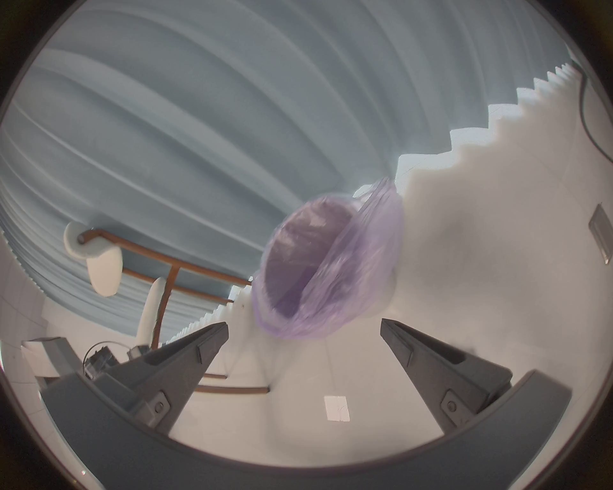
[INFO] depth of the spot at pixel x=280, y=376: 48.5 cm.
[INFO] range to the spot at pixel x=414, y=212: 40.6 cm.
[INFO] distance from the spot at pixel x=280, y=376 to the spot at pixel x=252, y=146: 71.4 cm.
